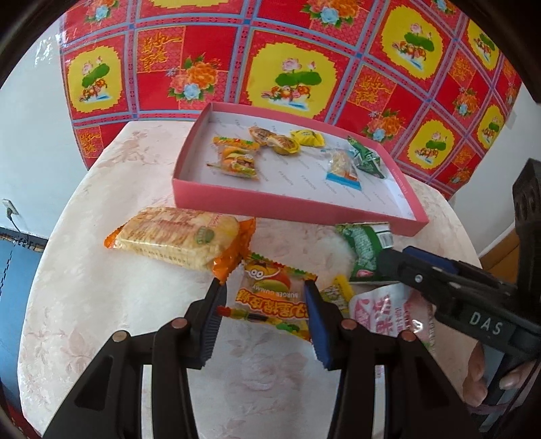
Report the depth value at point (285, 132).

approximately 0.277 m

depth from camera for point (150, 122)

approximately 0.238 m

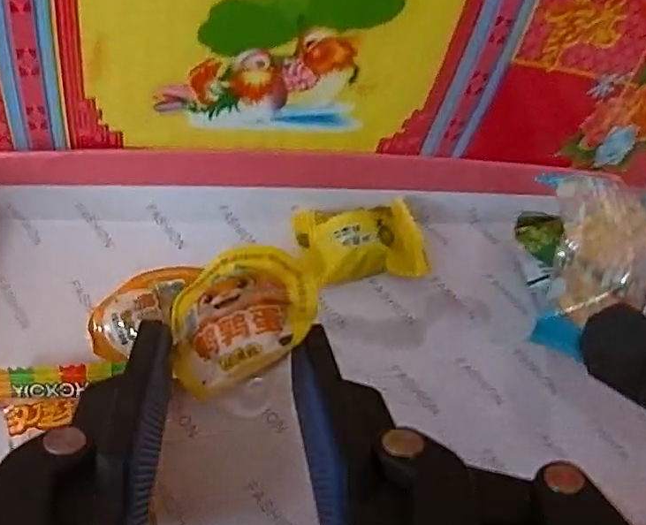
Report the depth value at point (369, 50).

approximately 0.158 m

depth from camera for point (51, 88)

approximately 0.144 m

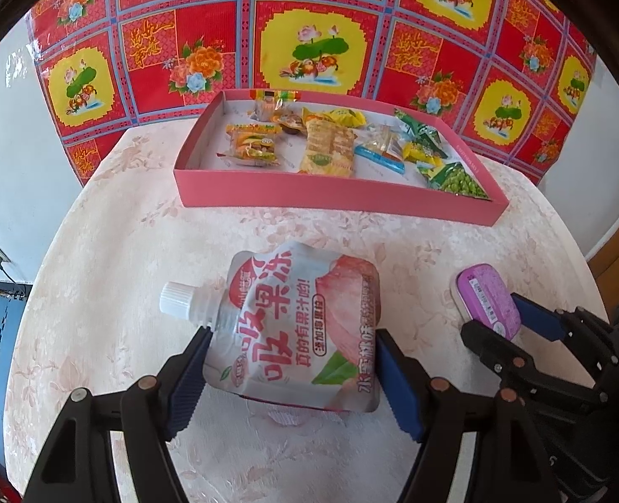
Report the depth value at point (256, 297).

approximately 0.100 m

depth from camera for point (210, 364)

approximately 0.090 m

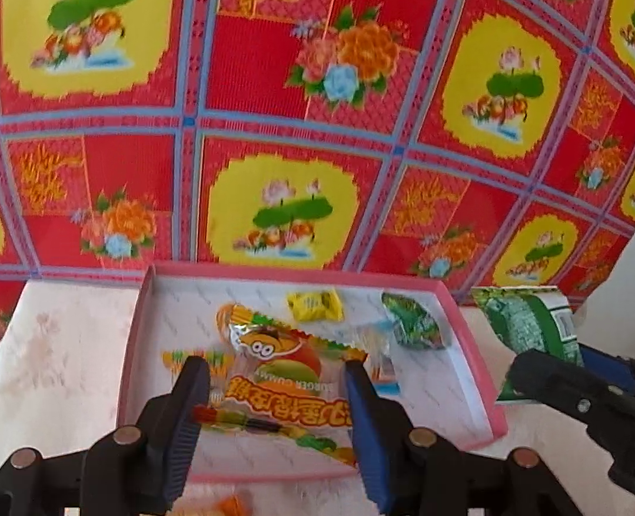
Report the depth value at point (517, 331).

approximately 0.140 m

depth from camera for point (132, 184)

approximately 0.227 m

